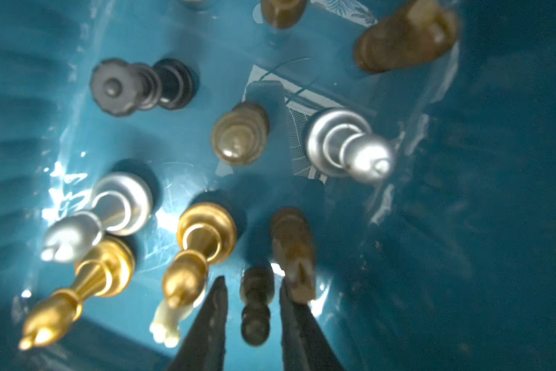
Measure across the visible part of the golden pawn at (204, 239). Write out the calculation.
True size ≈ 3.6 cm
Edges: (186, 305), (215, 203)
Size in the image = √((215 - 186)² + (305 - 203)²) = 106 px
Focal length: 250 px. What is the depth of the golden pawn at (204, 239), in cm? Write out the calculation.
Depth = focal length × true size / size in the image = 250 × 3.6 / 106 = 8.5 cm
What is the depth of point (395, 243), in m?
0.096
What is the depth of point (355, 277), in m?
0.108
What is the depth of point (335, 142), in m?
0.087
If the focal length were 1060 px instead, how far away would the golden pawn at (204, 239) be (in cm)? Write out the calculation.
Depth = focal length × true size / size in the image = 1060 × 3.6 / 106 = 36.0 cm
